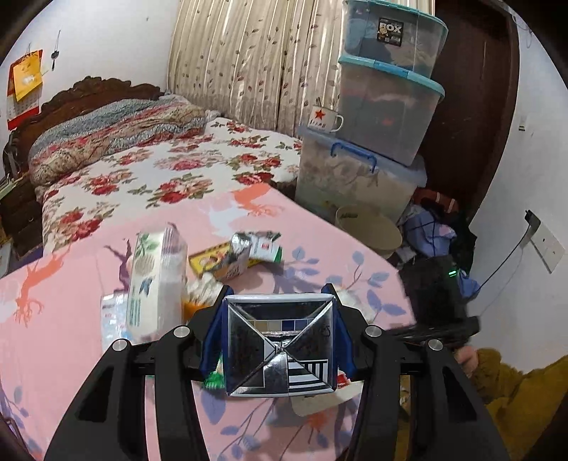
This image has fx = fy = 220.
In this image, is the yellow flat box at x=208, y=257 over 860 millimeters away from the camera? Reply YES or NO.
NO
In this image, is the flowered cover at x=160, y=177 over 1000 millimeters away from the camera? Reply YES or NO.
NO
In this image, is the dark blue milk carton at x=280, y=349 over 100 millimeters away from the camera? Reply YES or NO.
NO
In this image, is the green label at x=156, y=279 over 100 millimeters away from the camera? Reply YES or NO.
YES
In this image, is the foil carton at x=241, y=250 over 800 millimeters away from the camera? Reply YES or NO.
NO
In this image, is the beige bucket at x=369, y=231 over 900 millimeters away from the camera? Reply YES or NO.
NO
